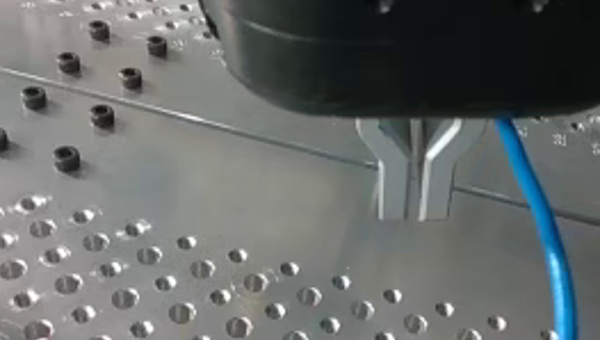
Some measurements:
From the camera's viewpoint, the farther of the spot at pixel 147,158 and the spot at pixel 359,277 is the spot at pixel 147,158.
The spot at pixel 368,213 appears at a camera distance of 28 centimeters.
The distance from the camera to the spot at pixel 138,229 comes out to 26 centimeters.
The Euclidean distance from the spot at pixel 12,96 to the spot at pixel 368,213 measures 16 centimeters.
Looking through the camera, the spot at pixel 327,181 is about 29 centimeters away.
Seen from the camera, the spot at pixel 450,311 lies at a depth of 25 centimeters.
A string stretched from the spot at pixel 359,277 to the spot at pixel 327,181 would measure 5 centimeters.
